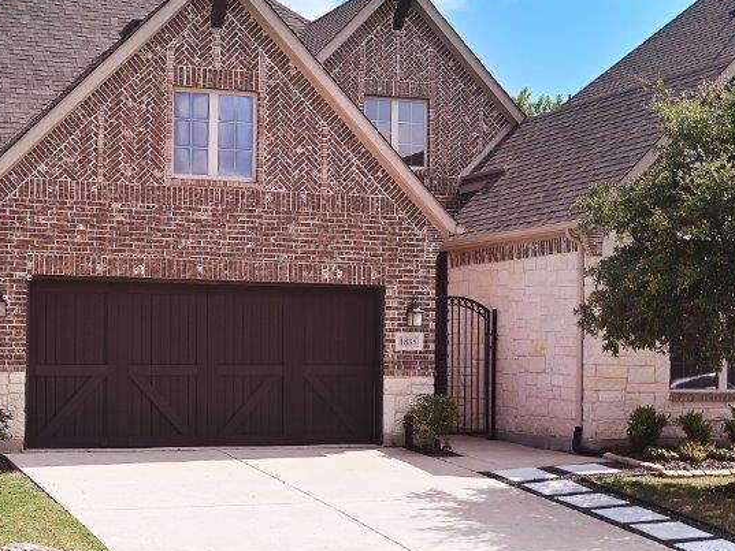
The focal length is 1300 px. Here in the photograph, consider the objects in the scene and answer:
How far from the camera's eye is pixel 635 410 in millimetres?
17837

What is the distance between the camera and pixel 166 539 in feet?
39.8

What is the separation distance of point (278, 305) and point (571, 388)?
429 cm

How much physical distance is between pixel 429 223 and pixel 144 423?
5017 millimetres

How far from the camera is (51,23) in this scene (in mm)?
23573

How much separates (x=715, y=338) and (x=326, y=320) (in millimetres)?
6178

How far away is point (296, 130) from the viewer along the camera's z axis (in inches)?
723

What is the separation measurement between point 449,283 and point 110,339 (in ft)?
22.3

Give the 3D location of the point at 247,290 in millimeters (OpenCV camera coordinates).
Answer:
(-1707, 213, 18453)

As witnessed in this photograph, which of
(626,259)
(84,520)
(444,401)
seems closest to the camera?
(84,520)

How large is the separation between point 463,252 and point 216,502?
8.89m

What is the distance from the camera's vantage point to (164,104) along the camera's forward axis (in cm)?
1764

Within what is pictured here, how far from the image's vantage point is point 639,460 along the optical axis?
17.3 metres

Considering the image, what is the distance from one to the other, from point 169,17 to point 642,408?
836 centimetres

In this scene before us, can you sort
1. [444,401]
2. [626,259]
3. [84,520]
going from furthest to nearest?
[444,401] > [626,259] > [84,520]

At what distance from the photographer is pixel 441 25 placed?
24625mm

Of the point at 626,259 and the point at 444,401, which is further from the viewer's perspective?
the point at 444,401

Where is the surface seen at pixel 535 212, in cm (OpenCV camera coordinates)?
(258, -96, 1992)

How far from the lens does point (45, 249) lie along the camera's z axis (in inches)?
669

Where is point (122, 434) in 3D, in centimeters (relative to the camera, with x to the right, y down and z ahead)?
(-332, 215, 1768)

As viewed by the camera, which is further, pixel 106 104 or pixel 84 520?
pixel 106 104

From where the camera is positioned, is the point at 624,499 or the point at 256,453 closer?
the point at 624,499

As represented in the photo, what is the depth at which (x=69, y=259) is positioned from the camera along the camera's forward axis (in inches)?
674
